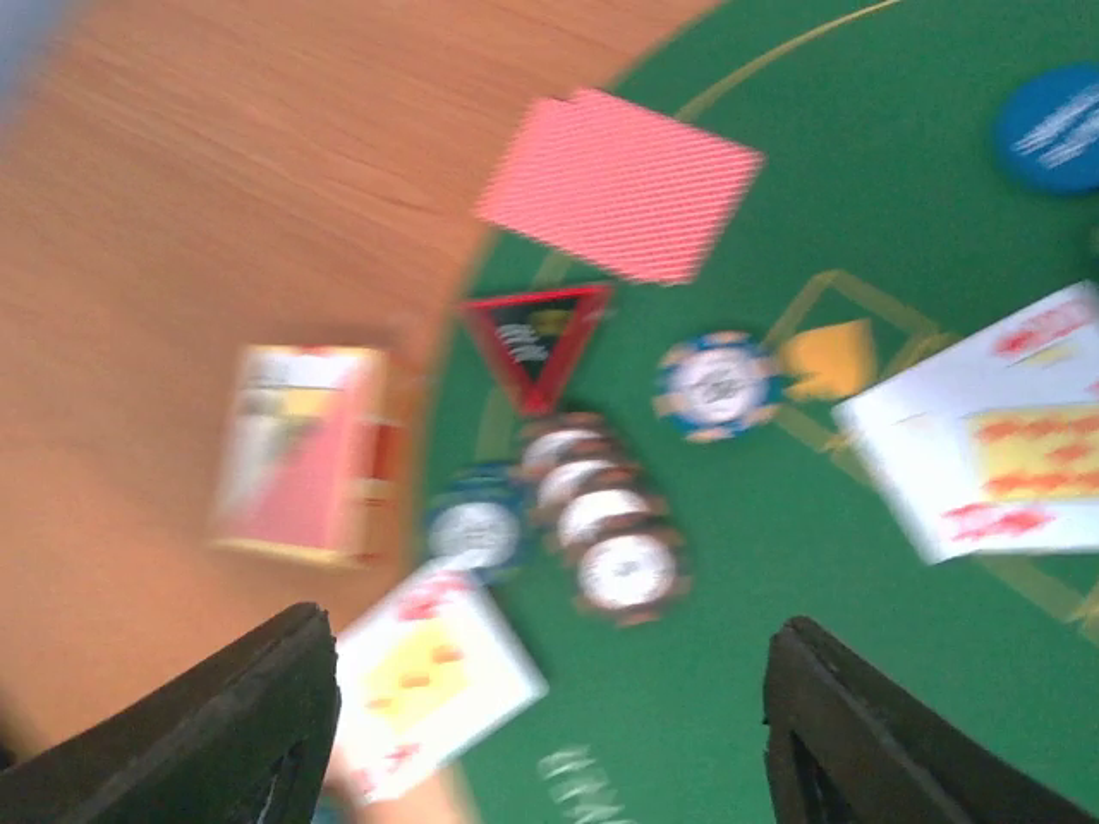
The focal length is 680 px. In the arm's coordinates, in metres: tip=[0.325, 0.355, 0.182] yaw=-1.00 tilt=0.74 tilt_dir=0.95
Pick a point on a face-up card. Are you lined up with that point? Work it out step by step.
Face-up card: pixel (433, 670)
Where the gripper would land if it went straight down: (699, 599)
Offset right in the picture: about -0.104 m
Offset up in the picture: about -0.030 m
Picture right, in the arm's axes = (cos(yaw), sin(yaw)) = (cos(-1.00), sin(-1.00)) = (0.540, -0.841)
Picture up, in the arm's axes = (-sin(yaw), cos(yaw)) = (0.841, 0.540)
Move = offset right * picture right + offset up * picture up = -0.104 * (0.540, -0.841) + (-0.030) * (0.841, 0.540) = (-0.081, 0.071) m
Goal = tip + move = (0.325, 0.355) + (-0.081, 0.071) = (0.244, 0.426) m
Distance to move = sqrt((-0.081)^2 + 0.071^2) = 0.108 m
Lined up (within 0.02 m)? 0.108 >= 0.02, so no
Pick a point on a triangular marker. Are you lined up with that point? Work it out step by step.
Triangular marker: pixel (533, 335)
Where the gripper would land if it went straight down: (699, 599)
Offset right in the picture: about -0.062 m
Offset up in the picture: about 0.103 m
Picture right, in the arm's axes = (cos(yaw), sin(yaw)) = (cos(-1.00), sin(-1.00)) = (0.540, -0.841)
Picture up, in the arm's axes = (-sin(yaw), cos(yaw)) = (0.841, 0.540)
Move = offset right * picture right + offset up * picture up = -0.062 * (0.540, -0.841) + 0.103 * (0.841, 0.540) = (0.053, 0.108) m
Goal = tip + move = (0.325, 0.355) + (0.053, 0.108) = (0.378, 0.463) m
Distance to move = sqrt(0.053^2 + 0.108^2) = 0.120 m
Lined up (within 0.02 m)? 0.120 >= 0.02, so no
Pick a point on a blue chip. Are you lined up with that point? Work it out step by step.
Blue chip: pixel (1048, 129)
Where the gripper would land if it went straight down: (699, 599)
Offset right in the picture: about 0.130 m
Offset up in the picture: about 0.165 m
Picture right, in the arm's axes = (cos(yaw), sin(yaw)) = (cos(-1.00), sin(-1.00)) = (0.540, -0.841)
Picture up, in the arm's axes = (-sin(yaw), cos(yaw)) = (0.841, 0.540)
Move = offset right * picture right + offset up * picture up = 0.130 * (0.540, -0.841) + 0.165 * (0.841, 0.540) = (0.209, -0.020) m
Goal = tip + move = (0.325, 0.355) + (0.209, -0.020) = (0.534, 0.335) m
Distance to move = sqrt(0.209^2 + (-0.020)^2) = 0.210 m
Lined up (within 0.02 m)? 0.210 >= 0.02, so no
